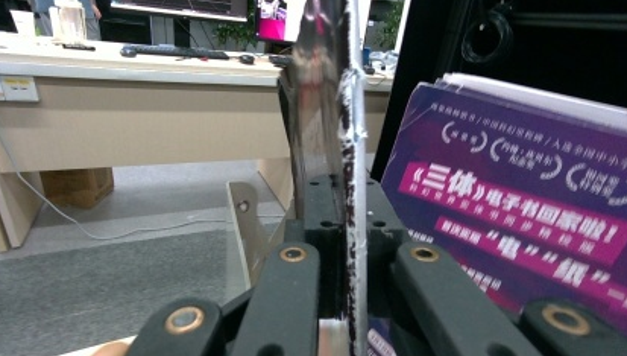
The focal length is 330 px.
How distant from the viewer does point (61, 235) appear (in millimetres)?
1386

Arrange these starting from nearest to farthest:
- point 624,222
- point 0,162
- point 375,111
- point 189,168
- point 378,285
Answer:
point 378,285 → point 624,222 → point 0,162 → point 375,111 → point 189,168

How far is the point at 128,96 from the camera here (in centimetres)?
120.4

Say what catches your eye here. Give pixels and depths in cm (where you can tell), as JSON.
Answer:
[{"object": "purple-covered book", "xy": [516, 201], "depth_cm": 19.9}, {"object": "magazine", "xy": [342, 125]}]

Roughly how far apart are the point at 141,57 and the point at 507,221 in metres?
1.417

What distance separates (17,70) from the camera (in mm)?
1028

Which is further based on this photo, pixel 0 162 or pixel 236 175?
pixel 236 175

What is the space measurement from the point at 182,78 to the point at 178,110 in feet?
0.436

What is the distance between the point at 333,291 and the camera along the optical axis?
0.272 feet

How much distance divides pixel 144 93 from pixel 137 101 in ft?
0.133

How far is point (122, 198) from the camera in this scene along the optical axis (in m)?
1.692

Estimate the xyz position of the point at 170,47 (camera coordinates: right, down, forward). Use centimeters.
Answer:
(-65.2, -59.3, 149.7)

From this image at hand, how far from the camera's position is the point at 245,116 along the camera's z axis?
143.7 centimetres

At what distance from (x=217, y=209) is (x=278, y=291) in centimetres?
174.8

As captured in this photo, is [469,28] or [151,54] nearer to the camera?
[469,28]

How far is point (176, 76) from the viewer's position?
1224 mm

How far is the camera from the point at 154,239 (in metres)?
1.445

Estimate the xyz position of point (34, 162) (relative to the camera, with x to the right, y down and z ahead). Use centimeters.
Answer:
(-100.9, -5.8, 117.9)
